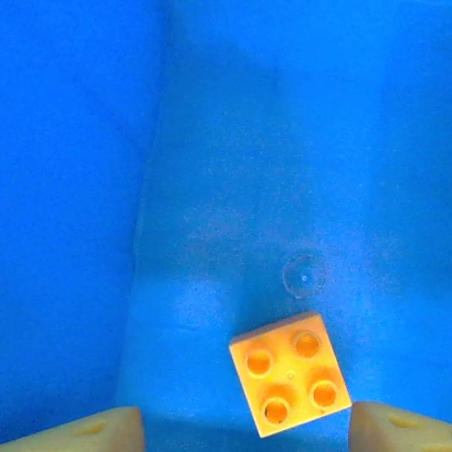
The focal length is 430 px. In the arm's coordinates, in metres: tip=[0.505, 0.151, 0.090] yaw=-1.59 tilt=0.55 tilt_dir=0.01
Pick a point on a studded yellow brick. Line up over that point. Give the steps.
Studded yellow brick: at (289, 373)
Spot straight below the gripper: (248, 390)
Offset right in the picture ≈ 0.013 m
Offset up in the picture ≈ 0.005 m
Picture right, in the arm's axes = (cos(yaw), sin(yaw)) = (cos(-1.59), sin(-1.59)) = (-0.019, -1.000)
Picture up, in the arm's axes = (-sin(yaw), cos(yaw)) = (1.000, -0.019)
Move = offset right · picture right + offset up · picture up = 0.013 · (-0.019, -1.000) + 0.005 · (1.000, -0.019) = (0.005, -0.013) m
Goal = tip + move = (0.505, 0.151) + (0.005, -0.013) = (0.510, 0.138) m
Distance to move = √(0.005² + (-0.013)²) = 0.014 m
Lined up before the move (within 0.02 m)? 0.014 < 0.02, so yes
